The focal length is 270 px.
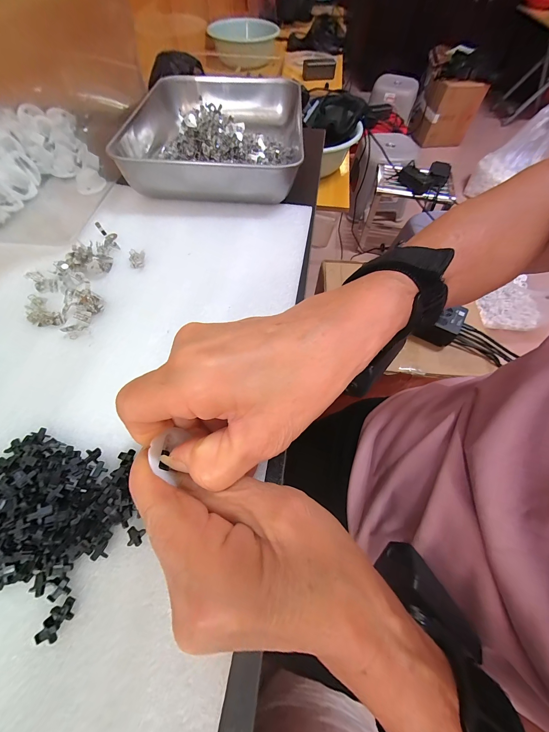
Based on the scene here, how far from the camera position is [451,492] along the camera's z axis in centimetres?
22.0

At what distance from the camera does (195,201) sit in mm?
299

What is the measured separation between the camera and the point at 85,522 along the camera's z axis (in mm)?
153

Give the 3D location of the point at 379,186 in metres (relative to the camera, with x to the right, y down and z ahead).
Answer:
(0.438, -0.747, 1.122)

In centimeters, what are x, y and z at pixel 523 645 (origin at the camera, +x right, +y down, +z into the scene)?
(15.9, 17.8, 17.2)

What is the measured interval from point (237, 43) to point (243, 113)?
1.207 metres

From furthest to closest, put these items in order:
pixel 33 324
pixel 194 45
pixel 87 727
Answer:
pixel 194 45 > pixel 33 324 > pixel 87 727

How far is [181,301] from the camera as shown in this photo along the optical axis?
0.240 meters

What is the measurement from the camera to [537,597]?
0.166m

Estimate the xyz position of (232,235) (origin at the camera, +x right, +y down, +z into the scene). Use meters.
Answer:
(-0.044, -0.136, 0.279)

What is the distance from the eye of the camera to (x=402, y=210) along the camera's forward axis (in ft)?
4.817

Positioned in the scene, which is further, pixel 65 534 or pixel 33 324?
pixel 33 324

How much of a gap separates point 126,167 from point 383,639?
0.397 metres

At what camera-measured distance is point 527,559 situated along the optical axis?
0.172 m

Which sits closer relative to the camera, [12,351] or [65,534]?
[65,534]

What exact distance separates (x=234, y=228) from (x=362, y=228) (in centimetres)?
148.0

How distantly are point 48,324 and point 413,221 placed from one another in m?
1.215

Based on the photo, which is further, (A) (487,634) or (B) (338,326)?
(A) (487,634)

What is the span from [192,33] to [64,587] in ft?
6.158

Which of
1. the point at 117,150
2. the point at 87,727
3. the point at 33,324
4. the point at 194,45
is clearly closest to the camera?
the point at 87,727

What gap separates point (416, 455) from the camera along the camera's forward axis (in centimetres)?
25.7

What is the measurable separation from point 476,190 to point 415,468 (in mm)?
2148

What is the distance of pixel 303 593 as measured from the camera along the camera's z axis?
10.4 cm
